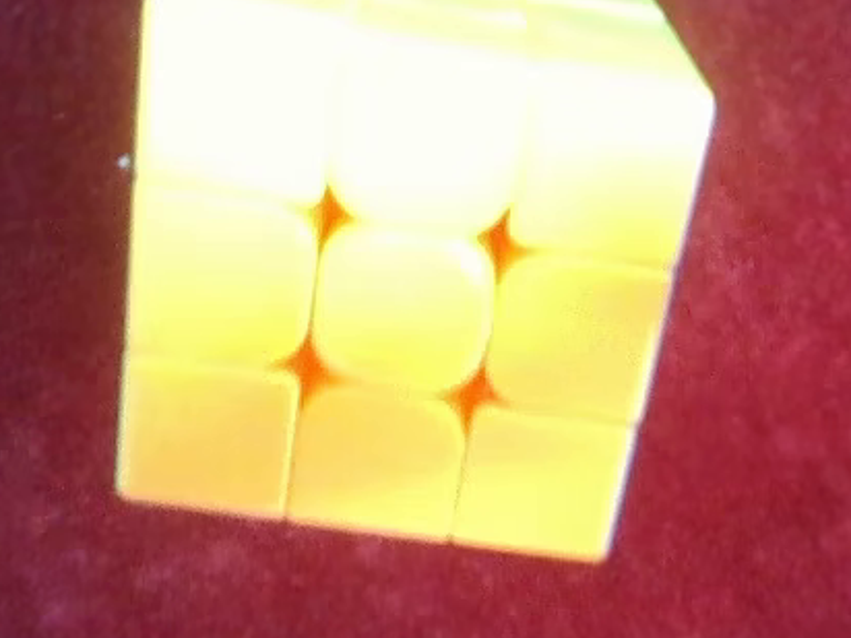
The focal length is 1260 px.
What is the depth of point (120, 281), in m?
0.194
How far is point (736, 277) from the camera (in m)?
0.196
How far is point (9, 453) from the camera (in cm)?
20.6
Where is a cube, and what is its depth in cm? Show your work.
Position in the image: (407, 236)
Edge pixels: (133, 205), (671, 278)
Size in the image = sqrt((671 - 133)^2 + (278 - 205)^2) = 543 px
Actual size: about 5.7 cm
Distance from the camera = focal length * actual size / size in the image = 1260 * 5.7 / 543 = 13.2 cm
